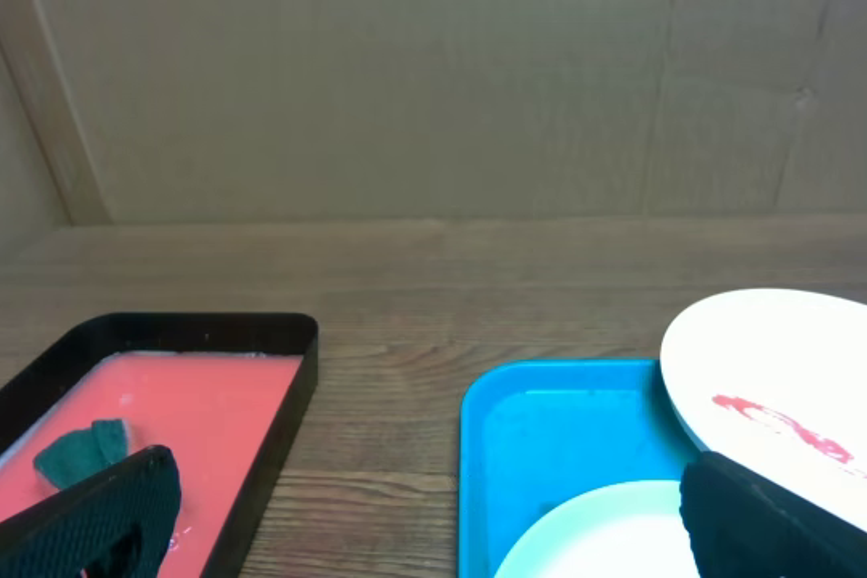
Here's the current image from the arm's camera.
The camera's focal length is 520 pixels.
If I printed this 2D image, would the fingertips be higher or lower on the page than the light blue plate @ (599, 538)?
In the 2D image, the fingertips appear higher than the light blue plate @ (599, 538).
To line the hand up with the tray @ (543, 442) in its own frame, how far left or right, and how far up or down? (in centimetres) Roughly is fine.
The sideways and vertical offset from the gripper's axis to the tray @ (543, 442) is 7 cm to the right and 15 cm down.
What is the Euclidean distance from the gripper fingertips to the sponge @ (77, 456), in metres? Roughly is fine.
0.28 m.
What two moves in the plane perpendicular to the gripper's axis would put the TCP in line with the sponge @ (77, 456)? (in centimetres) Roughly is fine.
The alignment correction needed for the sponge @ (77, 456) in the tool frame is 20 cm to the left and 14 cm down.
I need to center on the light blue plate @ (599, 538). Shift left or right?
I'm going with right.
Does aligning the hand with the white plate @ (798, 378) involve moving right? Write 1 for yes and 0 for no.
1
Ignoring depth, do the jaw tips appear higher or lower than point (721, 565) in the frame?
The jaw tips are higher in the frame.
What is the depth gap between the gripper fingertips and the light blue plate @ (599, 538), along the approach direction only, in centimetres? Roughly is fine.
10 cm in the pointing direction.
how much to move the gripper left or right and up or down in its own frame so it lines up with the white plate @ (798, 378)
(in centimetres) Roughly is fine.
The gripper should go 23 cm to the right and 12 cm down.
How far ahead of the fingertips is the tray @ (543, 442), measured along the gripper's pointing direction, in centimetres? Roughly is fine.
That'd be 17 cm.
